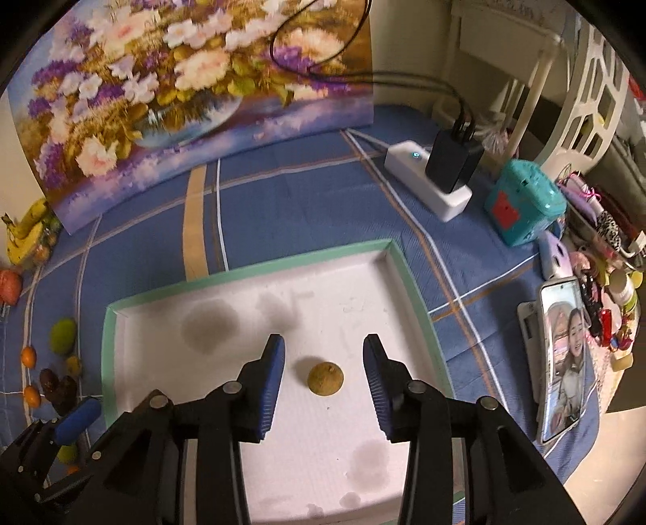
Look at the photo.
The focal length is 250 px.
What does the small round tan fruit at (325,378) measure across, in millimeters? About 26 mm.
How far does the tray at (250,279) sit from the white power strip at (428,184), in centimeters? About 21.3 cm.
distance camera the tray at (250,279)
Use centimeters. About 20.8 cm.
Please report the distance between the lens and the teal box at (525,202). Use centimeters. About 19.0 cm.
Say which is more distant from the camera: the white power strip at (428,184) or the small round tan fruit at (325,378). The white power strip.
